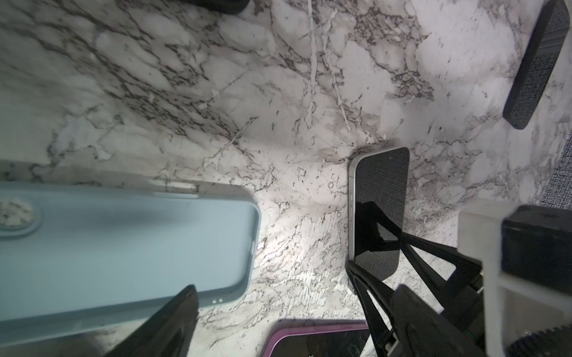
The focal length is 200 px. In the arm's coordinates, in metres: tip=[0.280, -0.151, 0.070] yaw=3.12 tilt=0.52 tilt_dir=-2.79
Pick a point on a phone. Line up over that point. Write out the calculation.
Phone: pixel (330, 340)
Going straight down, the gripper lands at: (252, 235)
Offset right in the image: about 0.077 m
Offset up in the image: about -0.134 m
Image right, in the arm's axes = (cos(yaw), sin(yaw)) = (cos(3.12), sin(3.12)) = (-1.000, 0.022)
Image up, in the arm's axes = (-sin(yaw), cos(yaw)) = (-0.022, -1.000)
Move = offset right * image right + offset up * image up = 0.077 * (-1.000, 0.022) + (-0.134) * (-0.022, -1.000) = (-0.074, 0.136) m
Goal = tip + move = (0.280, -0.151) + (-0.074, 0.136) = (0.206, -0.015) m
Distance to move = sqrt((-0.074)^2 + 0.136^2) = 0.155 m
Lined up already (within 0.02 m)? 0.155 >= 0.02, so no
